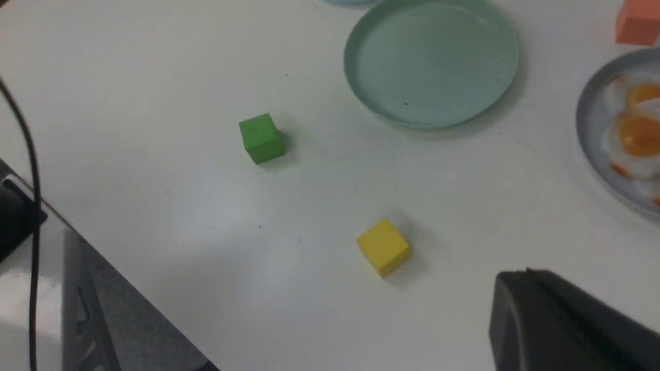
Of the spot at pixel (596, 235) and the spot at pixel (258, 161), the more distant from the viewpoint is the spot at pixel (258, 161).
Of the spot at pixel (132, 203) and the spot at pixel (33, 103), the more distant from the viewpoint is the spot at pixel (33, 103).
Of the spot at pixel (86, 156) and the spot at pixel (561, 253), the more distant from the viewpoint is the spot at pixel (86, 156).
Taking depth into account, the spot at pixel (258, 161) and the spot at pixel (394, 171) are 5.8 in apart.
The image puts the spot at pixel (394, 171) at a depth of 18.8 in.
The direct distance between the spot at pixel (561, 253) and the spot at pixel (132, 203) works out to 17.1 in.
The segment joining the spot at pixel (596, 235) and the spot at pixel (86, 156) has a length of 21.5 in.
